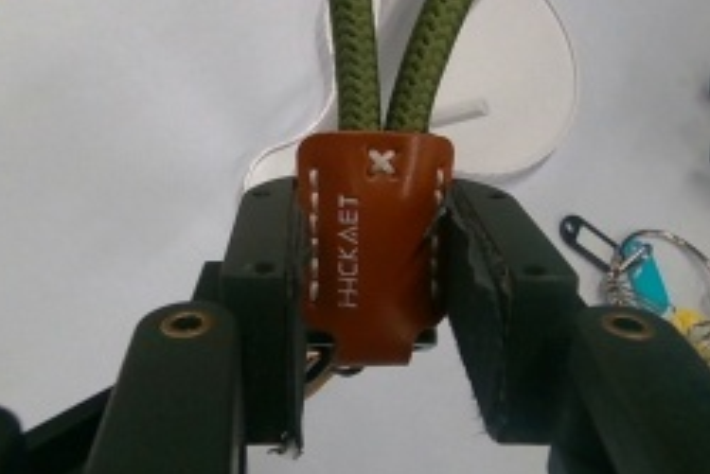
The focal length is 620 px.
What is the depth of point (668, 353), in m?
0.071
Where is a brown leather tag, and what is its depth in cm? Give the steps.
Pixel: (373, 177)
Edges: (376, 131), (376, 364)
Size in the image = 364 − 131 = 233 px
True size ≈ 3.8 cm
Distance from the camera = focal length × true size / size in the image = 620 × 3.8 / 233 = 10.1 cm
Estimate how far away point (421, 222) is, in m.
0.101
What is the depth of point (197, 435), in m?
0.058
